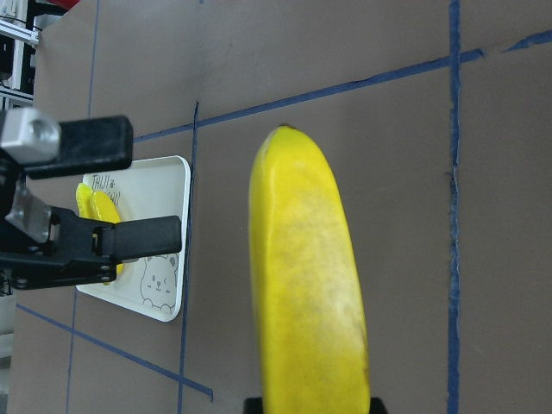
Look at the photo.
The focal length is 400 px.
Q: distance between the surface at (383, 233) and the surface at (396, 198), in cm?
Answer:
Approximately 3.8 cm.
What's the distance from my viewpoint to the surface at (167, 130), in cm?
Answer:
I'd estimate 69.4 cm.
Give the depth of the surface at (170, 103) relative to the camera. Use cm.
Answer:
That's 69.5 cm.
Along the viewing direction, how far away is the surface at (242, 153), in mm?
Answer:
Looks like 563 mm.
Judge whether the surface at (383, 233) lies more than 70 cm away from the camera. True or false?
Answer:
false
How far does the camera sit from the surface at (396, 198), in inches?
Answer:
The surface at (396, 198) sits about 15.9 in away.
